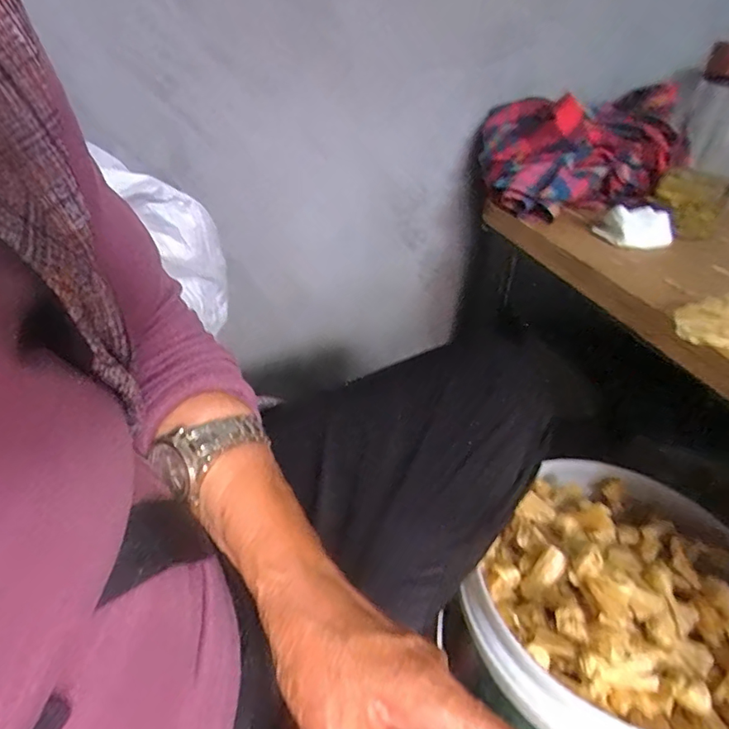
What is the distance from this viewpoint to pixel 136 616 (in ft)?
0.619

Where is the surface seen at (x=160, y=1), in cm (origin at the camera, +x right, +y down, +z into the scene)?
(-20.9, -37.2, 52.2)

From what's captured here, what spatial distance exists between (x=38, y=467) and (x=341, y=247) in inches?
23.70

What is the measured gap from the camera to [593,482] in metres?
0.553

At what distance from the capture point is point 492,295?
653 mm

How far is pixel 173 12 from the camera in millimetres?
532

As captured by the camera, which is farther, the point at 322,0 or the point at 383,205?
the point at 383,205

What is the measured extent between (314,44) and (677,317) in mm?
488

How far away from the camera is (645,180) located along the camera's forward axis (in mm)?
589

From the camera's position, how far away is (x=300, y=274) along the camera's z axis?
2.387ft

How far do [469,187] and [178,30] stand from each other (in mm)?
376

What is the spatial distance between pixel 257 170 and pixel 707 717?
2.283 ft

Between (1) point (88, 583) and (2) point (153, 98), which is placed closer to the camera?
(1) point (88, 583)

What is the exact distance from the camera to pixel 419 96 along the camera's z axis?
63.0cm

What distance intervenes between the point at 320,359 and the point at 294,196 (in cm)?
23.0

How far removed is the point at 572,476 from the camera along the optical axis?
56.1 centimetres

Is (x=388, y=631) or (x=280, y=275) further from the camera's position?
(x=280, y=275)

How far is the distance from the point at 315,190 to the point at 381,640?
1.911 ft

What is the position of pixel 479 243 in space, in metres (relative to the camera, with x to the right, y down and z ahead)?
(0.152, -0.160, 0.672)

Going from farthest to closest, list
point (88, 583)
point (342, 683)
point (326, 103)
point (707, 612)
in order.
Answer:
point (326, 103) > point (707, 612) > point (342, 683) > point (88, 583)

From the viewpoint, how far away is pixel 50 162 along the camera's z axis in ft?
0.591

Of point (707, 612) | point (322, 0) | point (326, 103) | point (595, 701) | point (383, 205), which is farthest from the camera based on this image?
point (383, 205)

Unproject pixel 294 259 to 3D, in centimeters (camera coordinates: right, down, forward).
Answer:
(-9.8, -14.7, 71.8)
